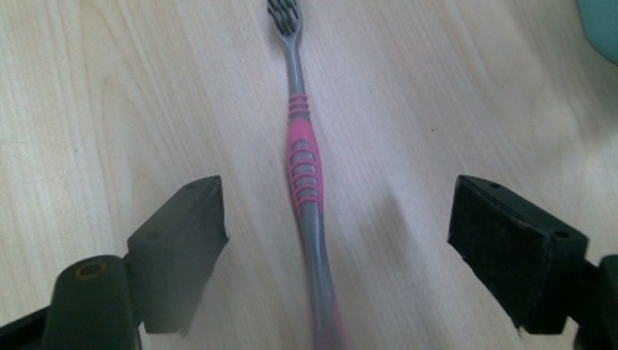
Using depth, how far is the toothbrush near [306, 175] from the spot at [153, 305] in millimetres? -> 72 millimeters.
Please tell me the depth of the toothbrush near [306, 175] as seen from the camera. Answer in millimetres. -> 125 millimeters.
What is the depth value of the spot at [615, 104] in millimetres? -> 147 millimeters.
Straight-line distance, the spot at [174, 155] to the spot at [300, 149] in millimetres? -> 54 millimeters.
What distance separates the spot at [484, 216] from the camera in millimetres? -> 81 millimeters.
